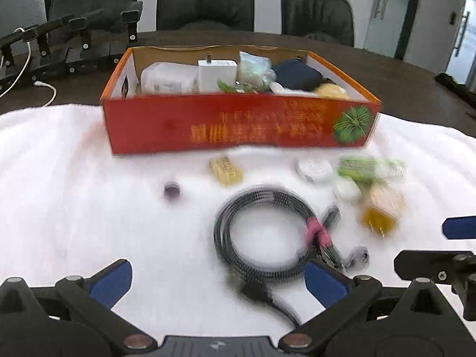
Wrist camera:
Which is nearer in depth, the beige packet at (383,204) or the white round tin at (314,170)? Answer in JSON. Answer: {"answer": "beige packet"}
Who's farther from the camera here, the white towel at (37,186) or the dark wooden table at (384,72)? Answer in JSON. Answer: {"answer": "dark wooden table"}
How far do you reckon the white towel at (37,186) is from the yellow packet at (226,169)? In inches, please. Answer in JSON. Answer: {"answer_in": 8.1}
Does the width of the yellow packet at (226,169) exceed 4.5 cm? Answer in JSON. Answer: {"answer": false}
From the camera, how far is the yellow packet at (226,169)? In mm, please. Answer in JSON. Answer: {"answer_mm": 273}
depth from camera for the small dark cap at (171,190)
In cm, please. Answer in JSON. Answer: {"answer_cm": 25.1}
